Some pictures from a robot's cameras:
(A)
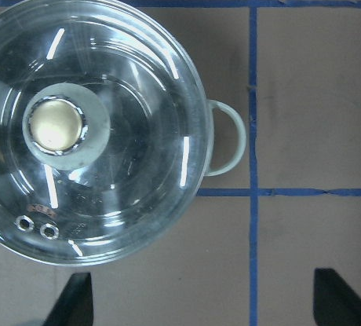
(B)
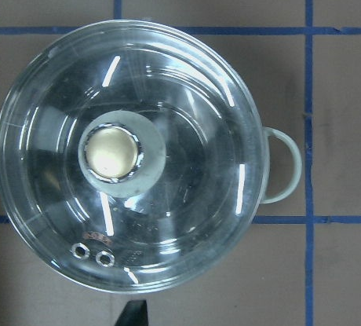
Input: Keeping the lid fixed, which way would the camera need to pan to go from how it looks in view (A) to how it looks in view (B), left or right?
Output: Left
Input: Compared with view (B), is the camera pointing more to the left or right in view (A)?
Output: Right
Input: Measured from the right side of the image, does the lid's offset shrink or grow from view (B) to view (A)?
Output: Grow
